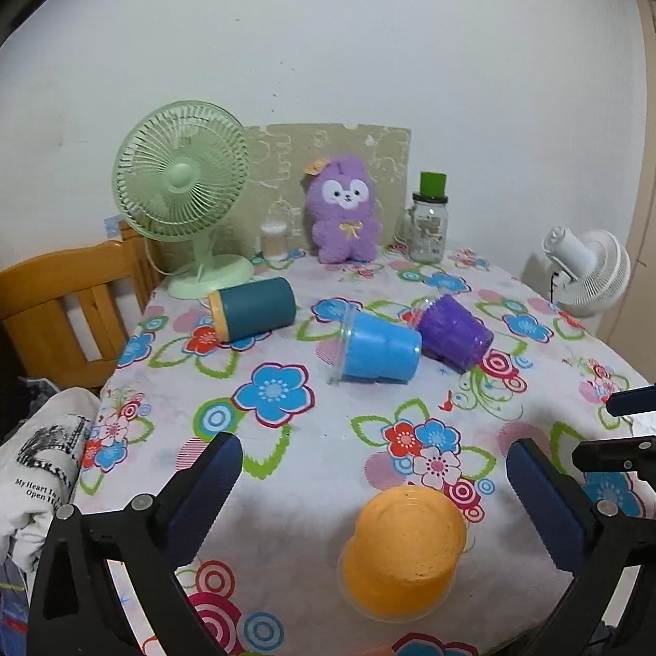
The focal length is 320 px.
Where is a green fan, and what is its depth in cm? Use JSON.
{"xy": [180, 172], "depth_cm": 33.1}
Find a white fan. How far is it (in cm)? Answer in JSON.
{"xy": [595, 263], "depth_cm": 73.0}
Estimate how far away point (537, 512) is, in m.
0.081
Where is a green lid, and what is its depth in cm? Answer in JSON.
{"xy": [434, 181], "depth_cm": 55.2}
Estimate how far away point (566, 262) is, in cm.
75.4
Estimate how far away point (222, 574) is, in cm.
16.0
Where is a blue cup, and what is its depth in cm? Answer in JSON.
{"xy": [376, 350], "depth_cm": 30.3}
